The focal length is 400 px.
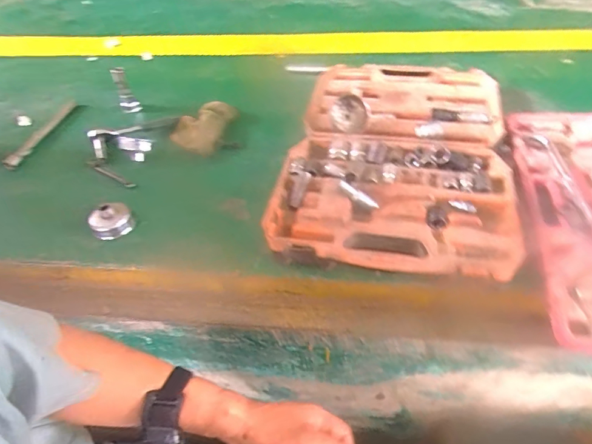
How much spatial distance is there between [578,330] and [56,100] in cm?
121.4

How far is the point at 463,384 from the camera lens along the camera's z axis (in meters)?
0.691

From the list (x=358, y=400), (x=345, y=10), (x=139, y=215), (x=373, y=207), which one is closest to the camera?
(x=373, y=207)

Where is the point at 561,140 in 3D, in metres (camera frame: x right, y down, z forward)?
(0.510, -0.157, 0.730)

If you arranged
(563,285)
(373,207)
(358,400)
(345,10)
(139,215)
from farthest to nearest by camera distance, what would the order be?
(345,10)
(358,400)
(139,215)
(373,207)
(563,285)

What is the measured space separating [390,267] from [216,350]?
0.357 meters

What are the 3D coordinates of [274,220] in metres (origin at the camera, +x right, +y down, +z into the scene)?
(-0.034, -0.002, 0.655)

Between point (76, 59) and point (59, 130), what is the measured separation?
41.5cm

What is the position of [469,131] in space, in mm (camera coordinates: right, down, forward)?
(336, -175, 747)

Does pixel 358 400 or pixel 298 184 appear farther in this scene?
pixel 358 400

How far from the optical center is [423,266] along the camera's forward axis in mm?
569

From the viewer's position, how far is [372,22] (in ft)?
3.975

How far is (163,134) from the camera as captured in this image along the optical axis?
3.010 feet

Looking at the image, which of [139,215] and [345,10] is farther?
[345,10]

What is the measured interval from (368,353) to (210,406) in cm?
31.3

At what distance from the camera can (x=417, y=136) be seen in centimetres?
75.8

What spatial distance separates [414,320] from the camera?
0.618 metres

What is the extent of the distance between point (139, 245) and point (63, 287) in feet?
0.496

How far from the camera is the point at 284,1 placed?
1.385 metres

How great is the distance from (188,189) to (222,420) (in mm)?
506

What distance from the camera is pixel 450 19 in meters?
1.177

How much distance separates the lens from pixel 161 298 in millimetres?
705
